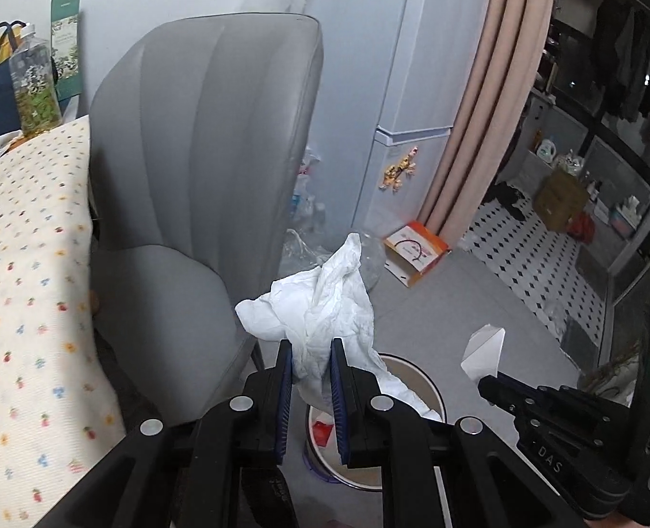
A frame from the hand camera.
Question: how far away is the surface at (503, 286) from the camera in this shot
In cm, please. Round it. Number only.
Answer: 128

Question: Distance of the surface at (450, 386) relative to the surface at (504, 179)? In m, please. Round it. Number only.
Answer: 2.03

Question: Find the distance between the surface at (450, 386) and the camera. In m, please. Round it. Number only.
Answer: 0.89

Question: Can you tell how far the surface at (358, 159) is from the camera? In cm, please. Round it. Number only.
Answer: 90

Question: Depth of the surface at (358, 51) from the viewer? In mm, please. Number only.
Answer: 686

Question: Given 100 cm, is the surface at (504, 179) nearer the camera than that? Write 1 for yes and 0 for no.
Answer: 0

